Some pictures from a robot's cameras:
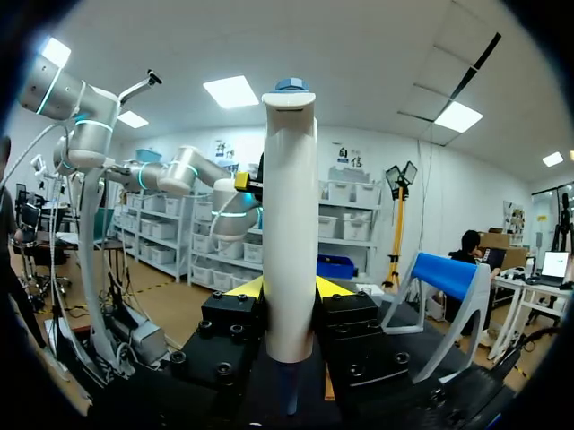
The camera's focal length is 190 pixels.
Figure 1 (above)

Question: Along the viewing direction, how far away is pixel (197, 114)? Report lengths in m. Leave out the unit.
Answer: 2.63

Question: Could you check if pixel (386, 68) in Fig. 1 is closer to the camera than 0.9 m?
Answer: No.

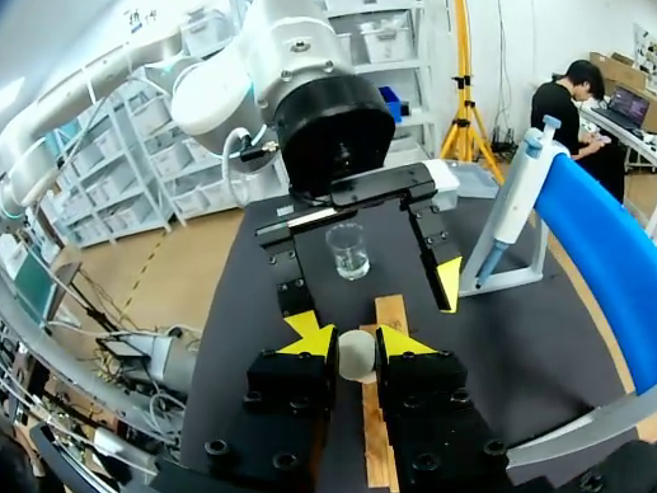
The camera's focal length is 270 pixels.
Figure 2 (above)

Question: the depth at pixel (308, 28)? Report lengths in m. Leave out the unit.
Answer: 0.18

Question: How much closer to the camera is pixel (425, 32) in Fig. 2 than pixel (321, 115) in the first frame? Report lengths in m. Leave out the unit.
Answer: 1.08

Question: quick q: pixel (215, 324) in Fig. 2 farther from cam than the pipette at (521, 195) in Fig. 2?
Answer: Yes.

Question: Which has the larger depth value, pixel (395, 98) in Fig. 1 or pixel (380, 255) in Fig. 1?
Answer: pixel (380, 255) in Fig. 1

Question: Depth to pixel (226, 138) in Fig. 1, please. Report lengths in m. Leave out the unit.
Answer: 2.98

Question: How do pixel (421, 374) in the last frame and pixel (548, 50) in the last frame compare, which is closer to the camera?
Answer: pixel (421, 374) in the last frame

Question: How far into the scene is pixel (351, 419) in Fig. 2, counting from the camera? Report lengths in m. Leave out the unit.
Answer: 0.30

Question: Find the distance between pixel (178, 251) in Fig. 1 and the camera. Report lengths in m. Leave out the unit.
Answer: 2.29

